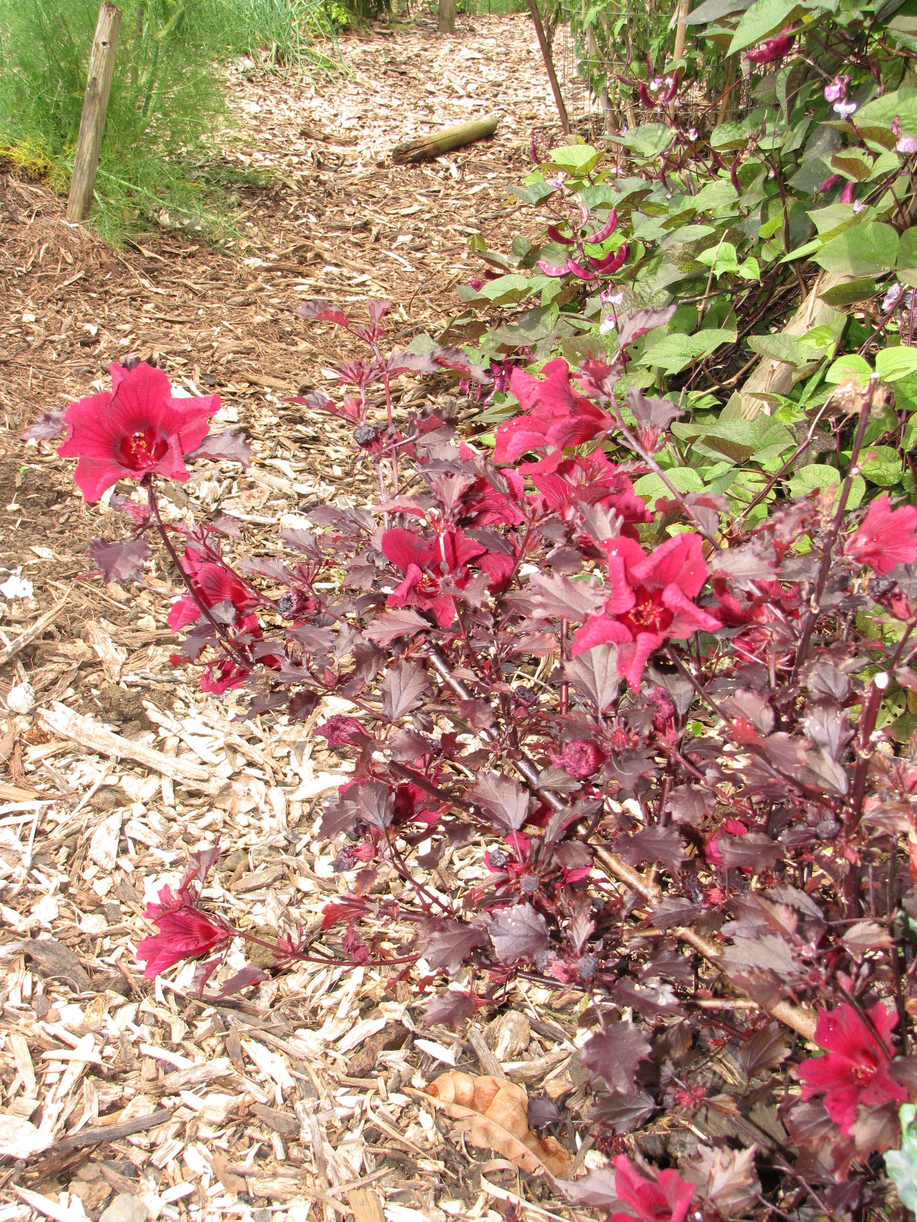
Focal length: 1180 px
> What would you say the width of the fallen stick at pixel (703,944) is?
about 1.2 cm
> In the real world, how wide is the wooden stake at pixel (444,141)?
about 4.8 cm
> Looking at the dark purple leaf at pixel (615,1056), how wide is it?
about 4.0 cm
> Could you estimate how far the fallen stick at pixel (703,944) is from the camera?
about 77.2 cm
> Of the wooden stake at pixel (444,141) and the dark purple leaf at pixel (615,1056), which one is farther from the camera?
the wooden stake
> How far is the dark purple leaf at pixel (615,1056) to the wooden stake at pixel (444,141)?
about 235.0 cm
